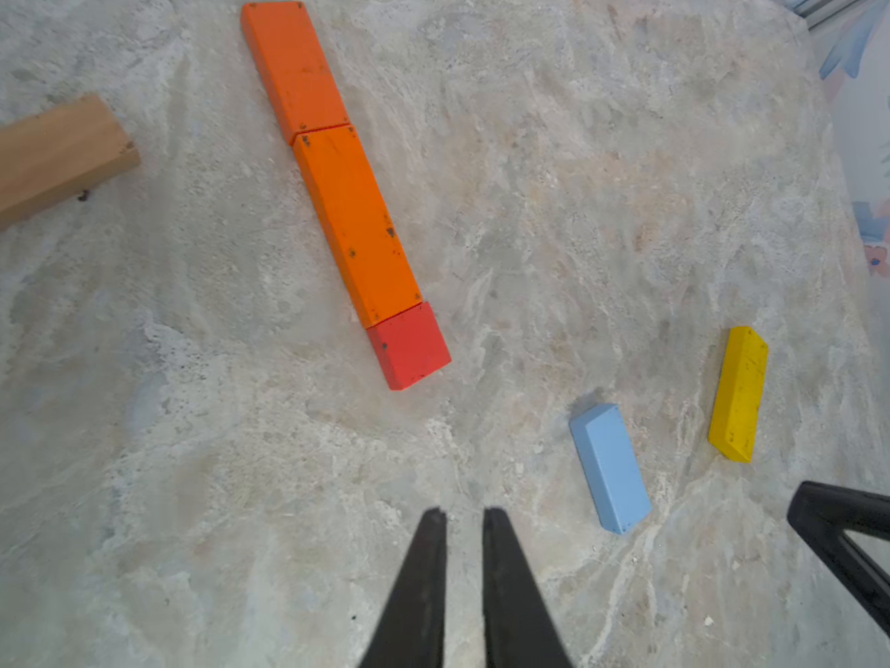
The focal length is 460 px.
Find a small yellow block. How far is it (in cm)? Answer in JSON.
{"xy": [732, 434], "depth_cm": 31.9}
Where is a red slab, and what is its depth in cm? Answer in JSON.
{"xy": [405, 338], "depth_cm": 21.2}
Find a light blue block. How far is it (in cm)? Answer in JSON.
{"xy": [605, 448], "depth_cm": 25.9}
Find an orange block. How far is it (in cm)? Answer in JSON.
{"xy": [283, 46], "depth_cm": 21.1}
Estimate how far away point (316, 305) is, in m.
0.21
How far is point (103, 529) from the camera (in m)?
0.16
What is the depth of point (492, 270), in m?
0.26
